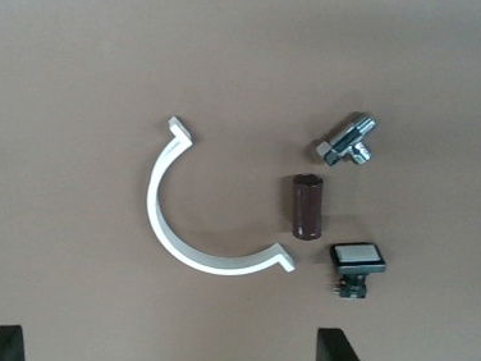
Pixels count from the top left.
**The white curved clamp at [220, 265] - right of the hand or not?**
yes

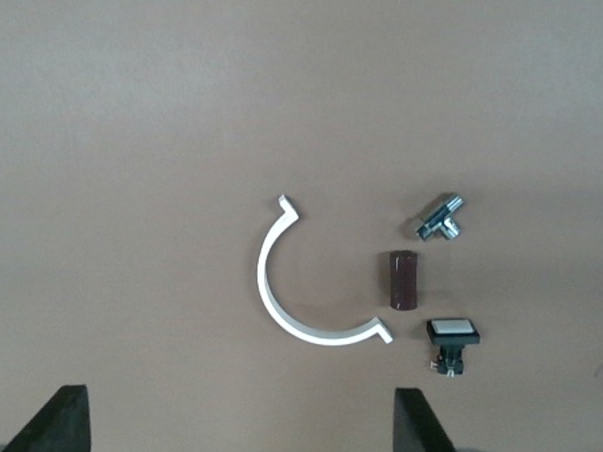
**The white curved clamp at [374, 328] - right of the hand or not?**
yes

